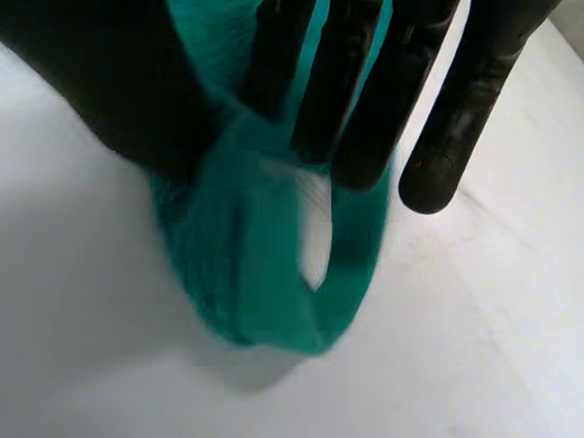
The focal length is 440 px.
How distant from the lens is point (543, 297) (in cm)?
21.8

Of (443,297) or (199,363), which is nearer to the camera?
(199,363)

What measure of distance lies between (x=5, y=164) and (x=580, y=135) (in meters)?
0.438

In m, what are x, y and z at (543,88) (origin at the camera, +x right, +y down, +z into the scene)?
(0.229, -0.119, 0.396)

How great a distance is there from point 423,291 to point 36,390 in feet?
0.430

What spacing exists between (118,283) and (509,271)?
0.180m

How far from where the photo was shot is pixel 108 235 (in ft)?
0.373

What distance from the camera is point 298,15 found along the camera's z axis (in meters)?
0.142

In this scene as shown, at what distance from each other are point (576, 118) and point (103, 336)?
0.456 m

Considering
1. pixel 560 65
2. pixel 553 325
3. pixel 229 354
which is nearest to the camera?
pixel 229 354

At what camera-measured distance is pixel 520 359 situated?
0.605 ft

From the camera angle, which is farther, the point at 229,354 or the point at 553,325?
the point at 553,325

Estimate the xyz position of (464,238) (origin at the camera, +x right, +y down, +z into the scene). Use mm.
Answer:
(80, 9, 205)

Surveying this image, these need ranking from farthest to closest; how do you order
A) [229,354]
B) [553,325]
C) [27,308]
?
1. [553,325]
2. [229,354]
3. [27,308]

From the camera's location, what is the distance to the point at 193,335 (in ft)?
0.378

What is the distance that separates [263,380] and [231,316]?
19mm

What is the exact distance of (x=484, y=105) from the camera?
115 millimetres

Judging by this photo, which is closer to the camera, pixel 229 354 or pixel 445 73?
pixel 229 354

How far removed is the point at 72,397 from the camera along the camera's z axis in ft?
0.307

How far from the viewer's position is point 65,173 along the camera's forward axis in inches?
4.51

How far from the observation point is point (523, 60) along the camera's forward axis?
40.6cm

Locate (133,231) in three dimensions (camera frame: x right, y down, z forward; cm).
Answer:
(-4.2, 0.3, 11.8)
